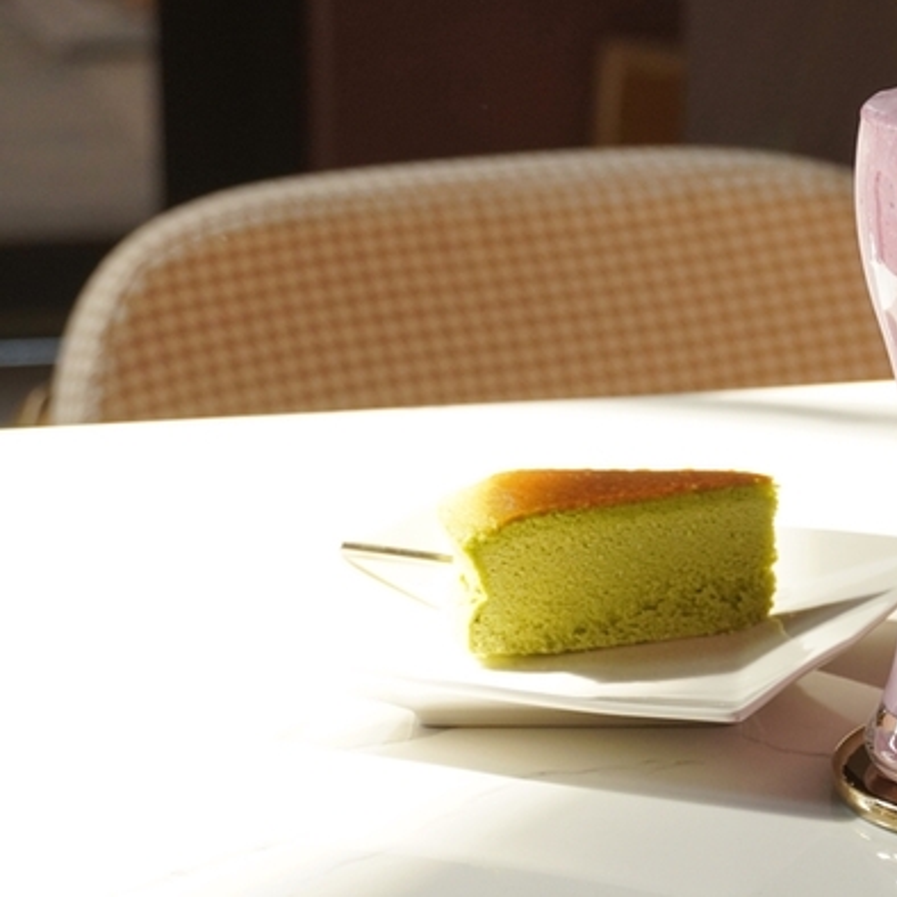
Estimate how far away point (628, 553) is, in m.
1.10
